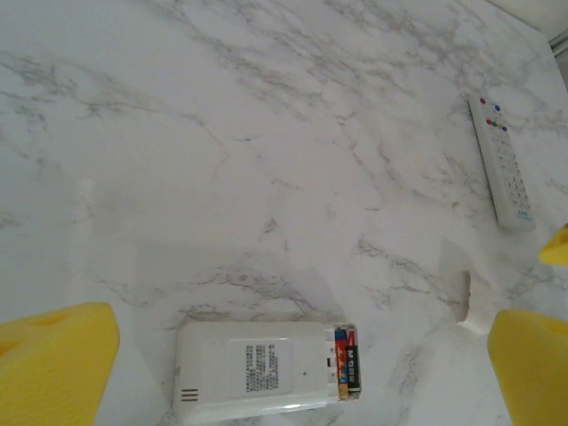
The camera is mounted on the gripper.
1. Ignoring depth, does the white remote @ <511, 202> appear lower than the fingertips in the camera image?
No.
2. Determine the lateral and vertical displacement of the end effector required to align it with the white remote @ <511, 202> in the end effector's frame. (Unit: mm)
It's 230 millimeters right and 122 millimeters down.
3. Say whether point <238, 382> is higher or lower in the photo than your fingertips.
In the photo, point <238, 382> appears lower than the fingertips.
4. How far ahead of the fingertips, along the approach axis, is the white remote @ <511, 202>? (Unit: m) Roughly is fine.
The white remote @ <511, 202> is 0.30 meters ahead.
